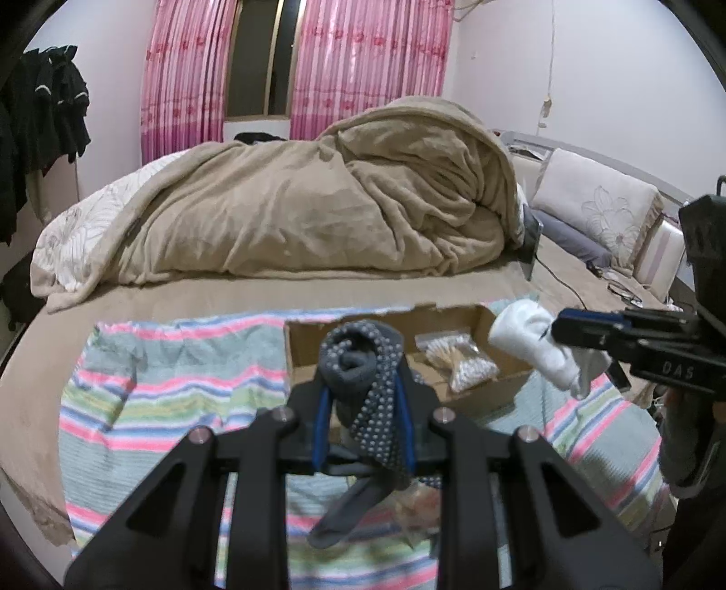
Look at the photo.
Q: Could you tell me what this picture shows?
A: A black gripper holds a grey dotted bundle of cloth near an open cardboard box on a striped cover, with a heaped beige blanket and pink curtains behind.
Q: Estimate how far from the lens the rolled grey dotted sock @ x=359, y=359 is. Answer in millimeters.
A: 107 millimetres
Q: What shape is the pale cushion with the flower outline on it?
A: Roughly square
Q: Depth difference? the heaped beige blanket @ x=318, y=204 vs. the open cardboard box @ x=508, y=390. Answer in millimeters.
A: 241 millimetres
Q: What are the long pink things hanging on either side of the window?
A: They are patterned pink curtains.
